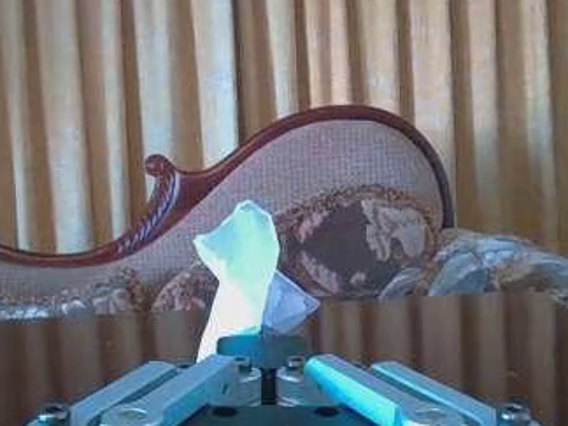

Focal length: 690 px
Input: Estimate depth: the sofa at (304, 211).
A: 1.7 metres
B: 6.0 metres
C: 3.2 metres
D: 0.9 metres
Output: A
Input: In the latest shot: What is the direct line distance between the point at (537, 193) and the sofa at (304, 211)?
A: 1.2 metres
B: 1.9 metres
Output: A
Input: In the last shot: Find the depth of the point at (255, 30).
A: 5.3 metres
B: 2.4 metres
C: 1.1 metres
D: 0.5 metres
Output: B
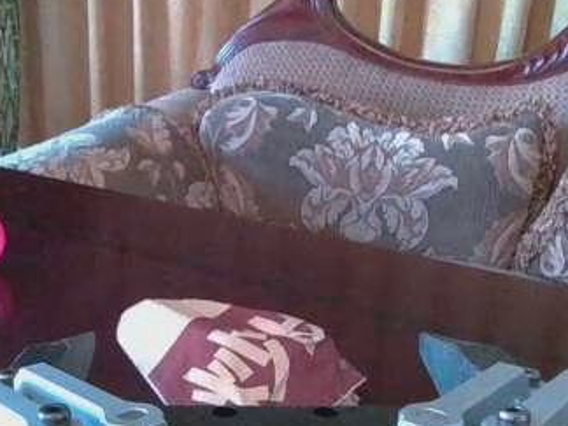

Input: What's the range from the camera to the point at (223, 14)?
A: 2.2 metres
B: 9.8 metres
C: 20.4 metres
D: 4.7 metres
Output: A
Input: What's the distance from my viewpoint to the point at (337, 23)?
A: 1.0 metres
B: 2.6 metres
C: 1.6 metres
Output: C
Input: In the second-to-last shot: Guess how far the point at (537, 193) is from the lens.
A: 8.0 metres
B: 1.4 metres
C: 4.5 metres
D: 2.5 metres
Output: D
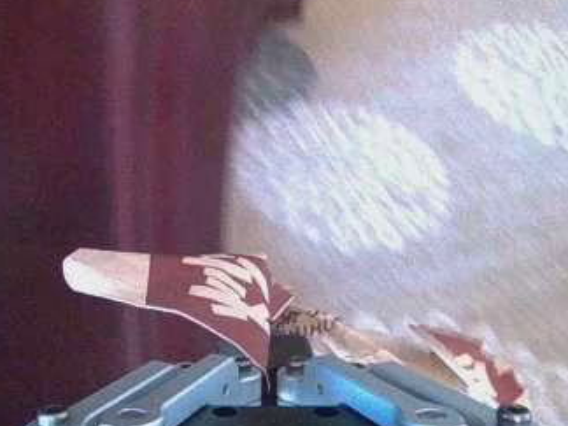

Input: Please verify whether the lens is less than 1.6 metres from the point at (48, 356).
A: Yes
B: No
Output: A
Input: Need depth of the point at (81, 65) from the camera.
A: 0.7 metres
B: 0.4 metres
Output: A
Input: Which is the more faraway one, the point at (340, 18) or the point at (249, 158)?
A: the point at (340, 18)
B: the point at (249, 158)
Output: A
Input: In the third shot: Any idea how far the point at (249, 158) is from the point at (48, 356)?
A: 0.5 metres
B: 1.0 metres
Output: A
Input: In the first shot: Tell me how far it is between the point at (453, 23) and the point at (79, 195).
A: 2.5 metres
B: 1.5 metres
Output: B
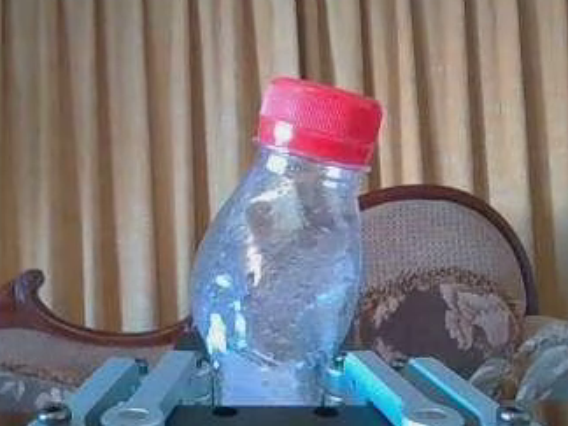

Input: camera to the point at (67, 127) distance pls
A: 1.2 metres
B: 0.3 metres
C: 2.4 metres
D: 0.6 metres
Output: C
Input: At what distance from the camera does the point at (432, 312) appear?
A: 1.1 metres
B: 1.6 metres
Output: B
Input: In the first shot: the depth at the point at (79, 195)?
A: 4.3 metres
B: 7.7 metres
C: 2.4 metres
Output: C
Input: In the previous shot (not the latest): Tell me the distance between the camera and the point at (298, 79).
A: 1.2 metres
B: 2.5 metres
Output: A
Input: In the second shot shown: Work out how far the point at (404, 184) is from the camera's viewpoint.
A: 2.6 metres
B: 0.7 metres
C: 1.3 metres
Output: C
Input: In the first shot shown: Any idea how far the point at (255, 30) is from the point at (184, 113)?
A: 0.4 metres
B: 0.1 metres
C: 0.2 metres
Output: A
